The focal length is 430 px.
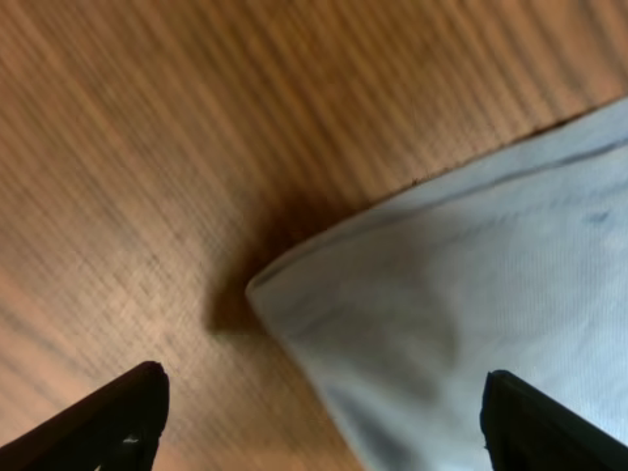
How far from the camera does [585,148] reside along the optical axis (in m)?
0.096

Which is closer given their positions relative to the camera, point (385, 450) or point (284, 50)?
point (284, 50)

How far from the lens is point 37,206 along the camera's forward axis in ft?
0.352

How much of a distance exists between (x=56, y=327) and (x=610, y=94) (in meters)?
0.149

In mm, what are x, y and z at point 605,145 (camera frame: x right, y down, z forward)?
(67, -21, 95)

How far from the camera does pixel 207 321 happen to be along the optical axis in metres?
0.112

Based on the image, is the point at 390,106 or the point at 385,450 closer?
the point at 390,106

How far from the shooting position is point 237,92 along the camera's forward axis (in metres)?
0.097

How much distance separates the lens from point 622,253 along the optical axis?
10.1 cm

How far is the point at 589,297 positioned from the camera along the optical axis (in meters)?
0.104

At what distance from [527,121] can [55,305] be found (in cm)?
12.7

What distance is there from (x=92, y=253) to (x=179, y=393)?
0.146 feet

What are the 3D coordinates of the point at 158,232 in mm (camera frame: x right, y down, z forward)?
(-38, -1, 107)

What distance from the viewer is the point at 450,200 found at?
3.96 inches

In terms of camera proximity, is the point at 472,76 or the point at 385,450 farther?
the point at 385,450

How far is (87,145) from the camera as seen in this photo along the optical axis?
103 mm

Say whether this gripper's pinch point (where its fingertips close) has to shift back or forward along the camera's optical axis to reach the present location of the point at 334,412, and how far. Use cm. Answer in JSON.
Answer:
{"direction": "forward", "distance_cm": 2.2}

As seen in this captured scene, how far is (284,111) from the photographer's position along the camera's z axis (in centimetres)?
9.8

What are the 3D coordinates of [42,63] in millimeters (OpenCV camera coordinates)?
(-62, -39, 98)

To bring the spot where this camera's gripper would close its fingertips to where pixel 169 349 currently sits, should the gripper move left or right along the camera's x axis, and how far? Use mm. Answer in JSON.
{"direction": "left", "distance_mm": 41}

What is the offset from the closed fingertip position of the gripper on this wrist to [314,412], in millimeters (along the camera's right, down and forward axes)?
(-2, 15, 22)

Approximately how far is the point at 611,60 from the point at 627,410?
0.091 meters

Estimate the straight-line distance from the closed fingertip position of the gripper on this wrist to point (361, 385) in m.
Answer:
0.023

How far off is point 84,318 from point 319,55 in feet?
0.296

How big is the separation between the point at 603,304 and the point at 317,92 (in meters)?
0.089
